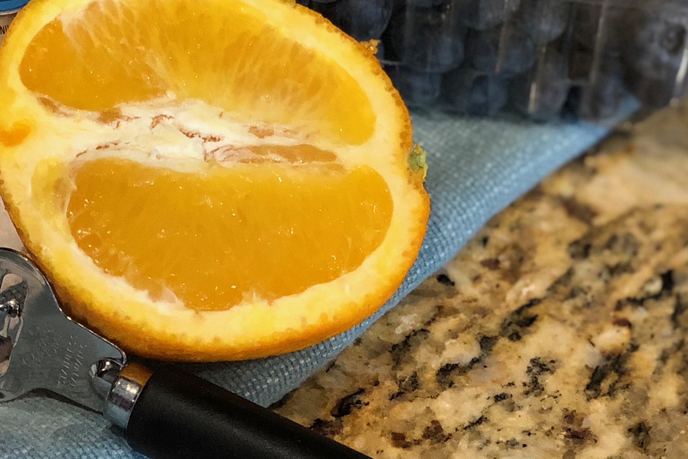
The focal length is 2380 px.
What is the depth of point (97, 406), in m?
0.437
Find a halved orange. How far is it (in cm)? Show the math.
Position in the image: (200, 164)
Opposite edges: (0, 52), (403, 273)
Size in the image = sqrt((403 - 0)**2 + (273 - 52)**2) = 460 px
True size ~ 8.5 cm
Distance from the camera = focal length * true size / size in the image = 2380 * 8.5 / 460 = 44.0 cm
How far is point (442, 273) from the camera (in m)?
0.493
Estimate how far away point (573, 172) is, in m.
0.519
